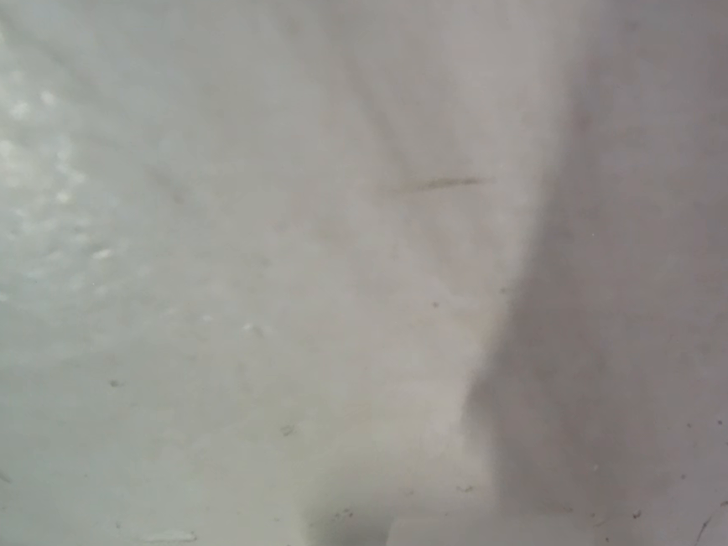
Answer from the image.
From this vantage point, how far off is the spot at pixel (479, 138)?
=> 2.5 inches
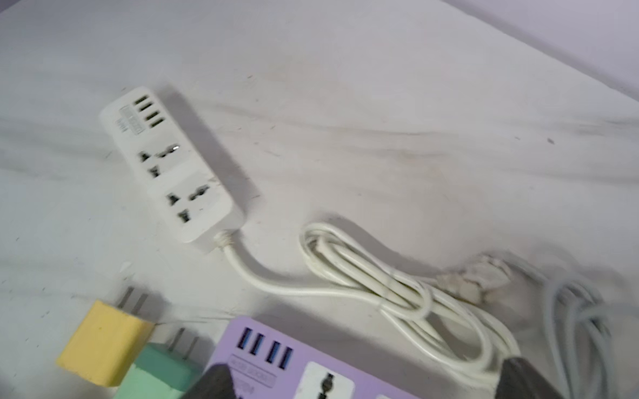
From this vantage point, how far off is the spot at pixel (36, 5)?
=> 18.4 inches
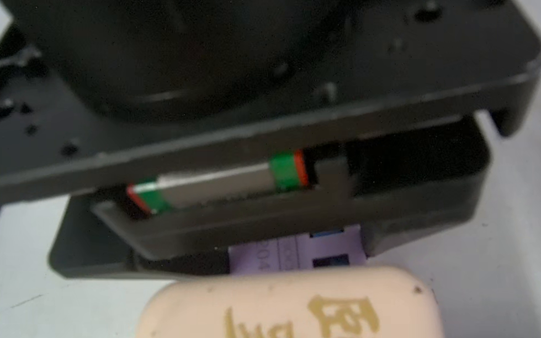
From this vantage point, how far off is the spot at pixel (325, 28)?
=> 2.4 inches
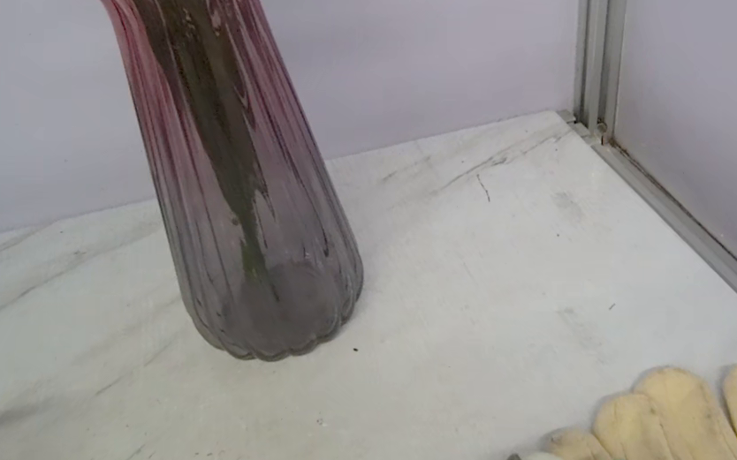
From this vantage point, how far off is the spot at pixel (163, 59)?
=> 10.8 inches
